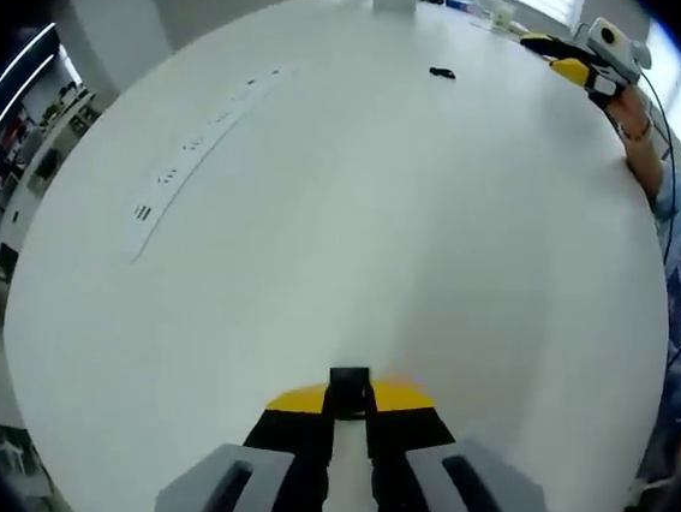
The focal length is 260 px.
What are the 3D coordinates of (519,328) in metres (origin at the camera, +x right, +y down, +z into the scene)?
(0.109, 0.043, 0.122)

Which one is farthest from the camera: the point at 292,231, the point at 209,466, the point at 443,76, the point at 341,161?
the point at 443,76

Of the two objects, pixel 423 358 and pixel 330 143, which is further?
pixel 330 143

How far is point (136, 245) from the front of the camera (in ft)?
0.535

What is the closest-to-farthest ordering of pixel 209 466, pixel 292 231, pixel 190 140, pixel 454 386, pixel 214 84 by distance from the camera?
pixel 209 466 → pixel 454 386 → pixel 292 231 → pixel 190 140 → pixel 214 84

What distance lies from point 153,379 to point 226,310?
78mm

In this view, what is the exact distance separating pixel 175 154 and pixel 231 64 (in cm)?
22.2

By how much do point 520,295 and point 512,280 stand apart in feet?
0.036

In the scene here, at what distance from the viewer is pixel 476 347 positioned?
0.121 m

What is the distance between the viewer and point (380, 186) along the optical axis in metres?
0.166

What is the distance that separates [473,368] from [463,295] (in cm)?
4.3

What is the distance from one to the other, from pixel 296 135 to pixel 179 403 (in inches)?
8.51

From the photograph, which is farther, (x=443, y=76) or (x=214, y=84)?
(x=214, y=84)

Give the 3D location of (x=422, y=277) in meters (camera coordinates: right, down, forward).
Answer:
(0.046, 0.012, 0.139)

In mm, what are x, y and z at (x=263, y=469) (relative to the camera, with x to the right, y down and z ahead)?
(-21, 57, 48)

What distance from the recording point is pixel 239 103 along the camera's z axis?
0.745 feet

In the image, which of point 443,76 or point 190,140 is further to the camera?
point 443,76

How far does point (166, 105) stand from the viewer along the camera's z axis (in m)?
0.263

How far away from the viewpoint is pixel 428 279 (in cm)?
13.9

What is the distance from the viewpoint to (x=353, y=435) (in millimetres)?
107

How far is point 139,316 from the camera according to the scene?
0.455 ft

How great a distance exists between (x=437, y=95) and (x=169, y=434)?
371 millimetres

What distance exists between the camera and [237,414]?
114 millimetres
